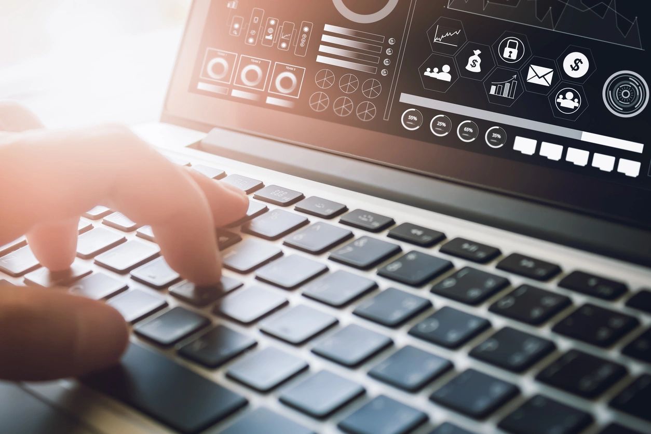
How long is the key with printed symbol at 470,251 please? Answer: 14 mm
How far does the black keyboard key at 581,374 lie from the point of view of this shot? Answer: 185 mm
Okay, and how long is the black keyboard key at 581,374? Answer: 18 mm
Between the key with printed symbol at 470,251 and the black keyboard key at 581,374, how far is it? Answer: 47 mm
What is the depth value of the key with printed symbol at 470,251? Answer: 222 mm
